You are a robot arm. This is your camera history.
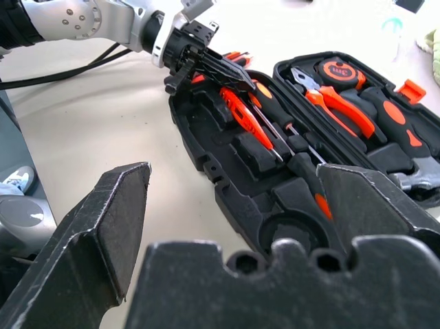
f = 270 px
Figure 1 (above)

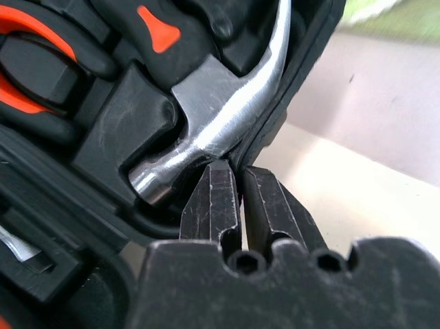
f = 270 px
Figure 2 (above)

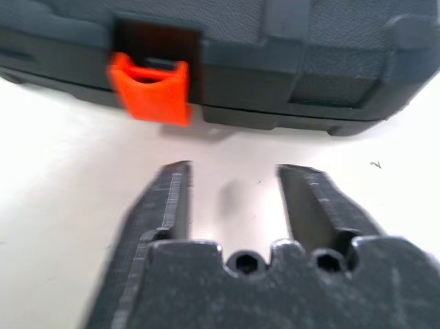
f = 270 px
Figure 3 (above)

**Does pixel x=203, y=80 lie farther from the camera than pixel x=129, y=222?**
Yes

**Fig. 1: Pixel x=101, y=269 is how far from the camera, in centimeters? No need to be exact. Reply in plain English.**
Estimated at 6 centimetres.

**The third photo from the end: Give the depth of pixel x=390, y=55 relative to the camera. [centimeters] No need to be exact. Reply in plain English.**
I'd say 42 centimetres.

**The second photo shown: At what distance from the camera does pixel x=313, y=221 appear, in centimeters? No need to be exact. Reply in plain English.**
7 centimetres or so.

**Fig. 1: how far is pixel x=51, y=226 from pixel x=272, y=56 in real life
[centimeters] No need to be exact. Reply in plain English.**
Looks like 39 centimetres.

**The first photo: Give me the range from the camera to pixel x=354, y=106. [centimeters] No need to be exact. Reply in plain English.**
Depth: 30 centimetres.

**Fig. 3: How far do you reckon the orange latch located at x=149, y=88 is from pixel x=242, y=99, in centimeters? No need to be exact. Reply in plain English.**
Looks like 4 centimetres.

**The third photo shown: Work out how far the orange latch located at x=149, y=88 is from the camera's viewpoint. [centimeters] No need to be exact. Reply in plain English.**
Close to 10 centimetres.

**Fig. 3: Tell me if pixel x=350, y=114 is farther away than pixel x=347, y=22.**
Yes

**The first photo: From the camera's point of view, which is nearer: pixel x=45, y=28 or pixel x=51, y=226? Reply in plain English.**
Pixel x=45, y=28 is closest.

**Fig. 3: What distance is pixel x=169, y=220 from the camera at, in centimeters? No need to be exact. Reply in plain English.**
The camera is 7 centimetres from pixel x=169, y=220.

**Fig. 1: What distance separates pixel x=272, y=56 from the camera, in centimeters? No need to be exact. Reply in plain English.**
38 centimetres, roughly.

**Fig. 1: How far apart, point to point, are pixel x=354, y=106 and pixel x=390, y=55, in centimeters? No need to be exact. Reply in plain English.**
They're about 20 centimetres apart.

